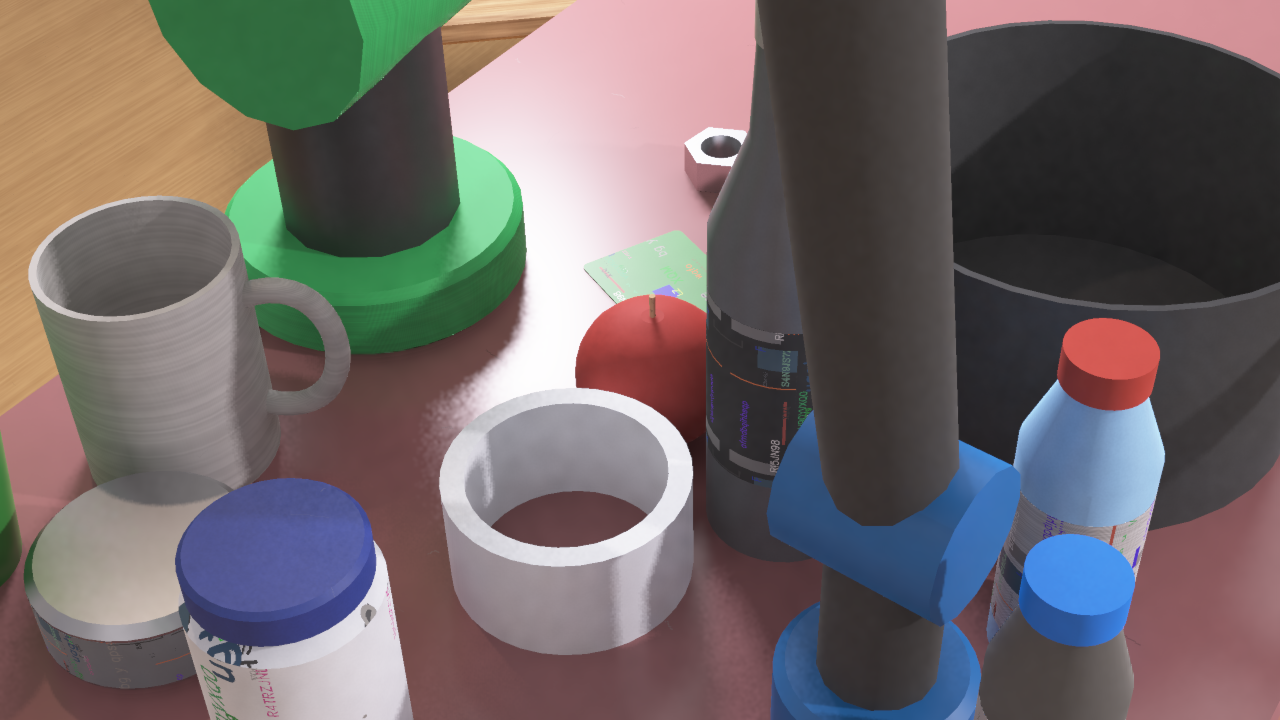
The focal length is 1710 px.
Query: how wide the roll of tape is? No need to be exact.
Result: ~9 cm.
